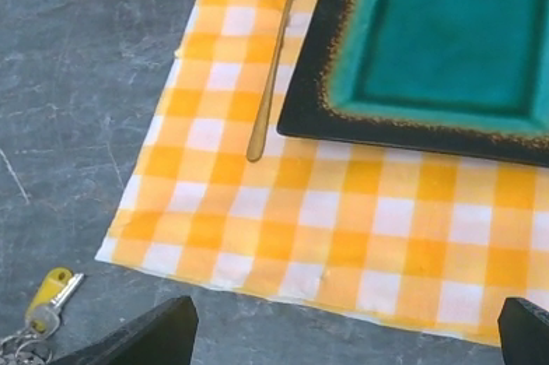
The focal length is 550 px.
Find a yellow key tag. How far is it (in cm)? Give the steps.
Location: (55, 283)
Edges: (26, 310), (68, 268)
Size in the image = √((68 − 26)² + (310 − 268)²) = 59 px
True size ≈ 4.2 cm
Distance from the camera = focal length × true size / size in the image = 550 × 4.2 / 59 = 39.2 cm
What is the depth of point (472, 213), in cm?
34.8
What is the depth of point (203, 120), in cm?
41.5
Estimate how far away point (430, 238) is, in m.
0.347
